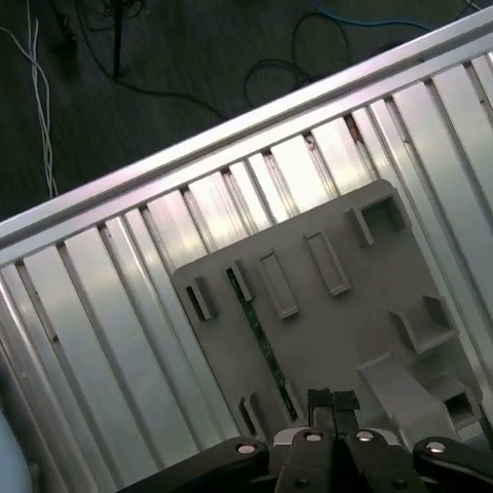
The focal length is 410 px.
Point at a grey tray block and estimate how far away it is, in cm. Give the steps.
Location: (335, 282)
Edge pixels: (222, 391), (439, 296)
Apparent span = √((439 - 222)² + (391 - 296)²) = 237 px
Actual span ≈ 19.8 cm
Distance = focal length · actual span / apparent span = 410 · 19.8 / 237 = 34.3 cm
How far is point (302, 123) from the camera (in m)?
0.359
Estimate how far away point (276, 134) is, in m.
0.358
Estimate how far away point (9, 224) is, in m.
0.350
